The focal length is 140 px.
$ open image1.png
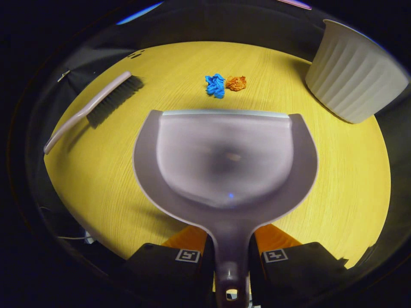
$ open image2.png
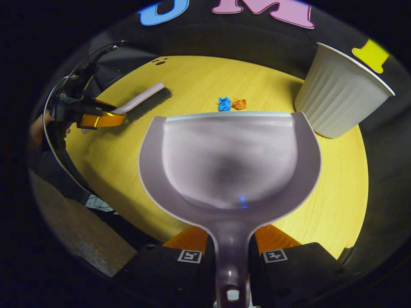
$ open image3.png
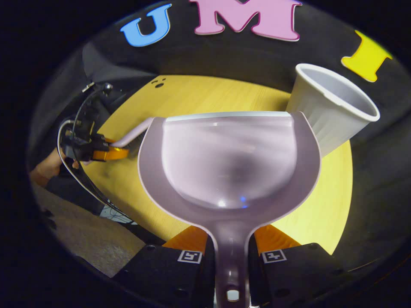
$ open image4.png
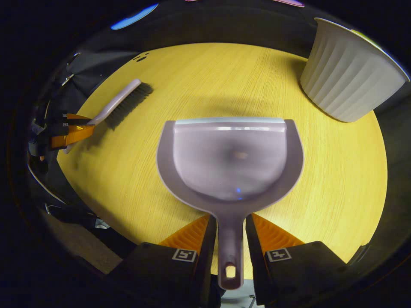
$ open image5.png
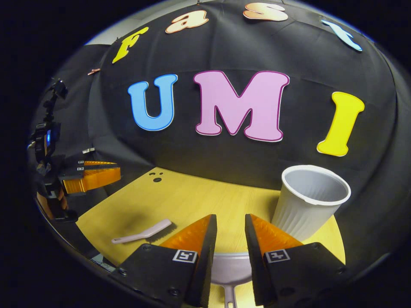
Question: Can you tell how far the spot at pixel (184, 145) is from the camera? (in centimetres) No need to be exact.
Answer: 67cm

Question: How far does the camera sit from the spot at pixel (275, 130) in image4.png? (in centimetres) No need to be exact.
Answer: 17cm

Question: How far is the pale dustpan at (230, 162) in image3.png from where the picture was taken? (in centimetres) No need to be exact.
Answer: 17cm

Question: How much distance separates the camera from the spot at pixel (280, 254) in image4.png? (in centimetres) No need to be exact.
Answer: 5cm

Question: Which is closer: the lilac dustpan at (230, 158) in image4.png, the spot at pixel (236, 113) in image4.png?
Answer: the lilac dustpan at (230, 158) in image4.png

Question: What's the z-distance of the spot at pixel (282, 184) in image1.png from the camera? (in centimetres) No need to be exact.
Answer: 14cm

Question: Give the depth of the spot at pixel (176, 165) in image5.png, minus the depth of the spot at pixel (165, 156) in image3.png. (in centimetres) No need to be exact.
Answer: 59cm

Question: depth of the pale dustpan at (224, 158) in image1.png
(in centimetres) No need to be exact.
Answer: 16cm

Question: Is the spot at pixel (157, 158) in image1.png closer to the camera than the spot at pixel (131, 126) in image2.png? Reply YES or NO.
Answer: YES

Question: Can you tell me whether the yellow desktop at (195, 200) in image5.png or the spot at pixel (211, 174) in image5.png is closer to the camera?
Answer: the yellow desktop at (195, 200) in image5.png

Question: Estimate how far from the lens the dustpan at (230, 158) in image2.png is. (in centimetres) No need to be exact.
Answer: 17cm

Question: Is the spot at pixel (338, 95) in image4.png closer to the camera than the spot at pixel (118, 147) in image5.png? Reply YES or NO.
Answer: YES

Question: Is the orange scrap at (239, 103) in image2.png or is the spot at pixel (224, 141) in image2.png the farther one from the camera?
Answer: the orange scrap at (239, 103) in image2.png

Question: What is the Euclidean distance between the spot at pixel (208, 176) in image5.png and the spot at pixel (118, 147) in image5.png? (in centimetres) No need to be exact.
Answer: 70cm

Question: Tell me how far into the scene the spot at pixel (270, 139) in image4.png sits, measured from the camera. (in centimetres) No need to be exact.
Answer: 17cm

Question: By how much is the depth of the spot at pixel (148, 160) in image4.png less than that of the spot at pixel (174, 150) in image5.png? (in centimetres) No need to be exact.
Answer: 50cm

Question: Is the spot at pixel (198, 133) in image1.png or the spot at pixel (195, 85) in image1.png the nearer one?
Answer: the spot at pixel (198, 133) in image1.png

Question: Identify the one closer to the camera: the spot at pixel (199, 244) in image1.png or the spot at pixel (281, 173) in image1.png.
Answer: the spot at pixel (199, 244) in image1.png

